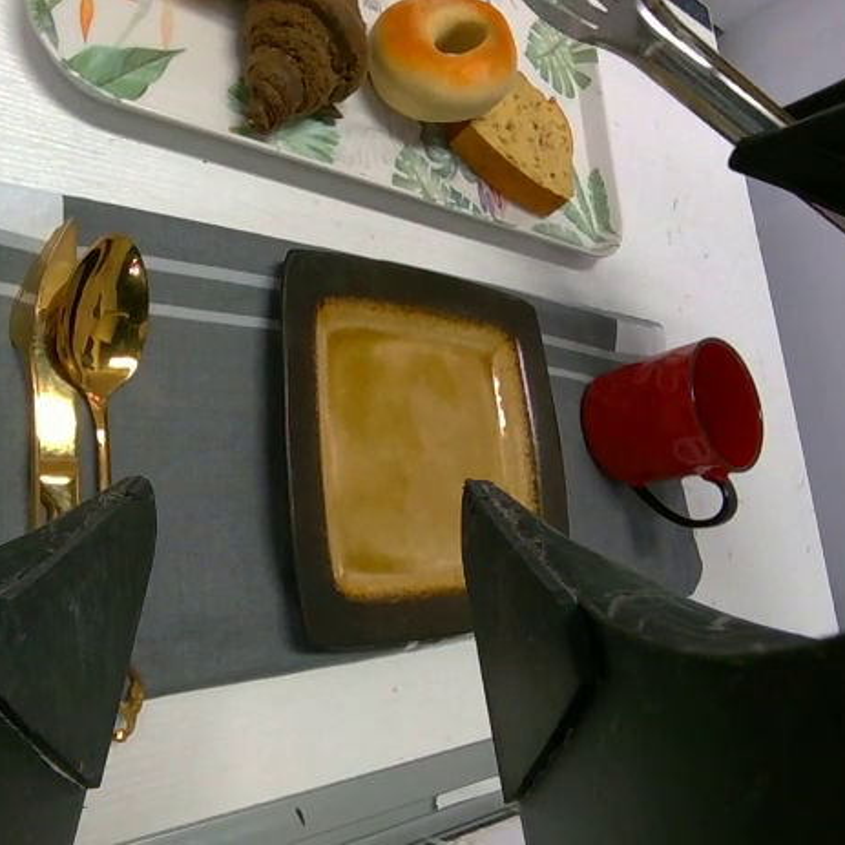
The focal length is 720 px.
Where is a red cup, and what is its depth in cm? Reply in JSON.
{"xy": [676, 415], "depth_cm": 44.8}
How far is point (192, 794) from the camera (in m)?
0.304
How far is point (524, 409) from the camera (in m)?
0.447
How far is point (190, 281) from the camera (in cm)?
34.5
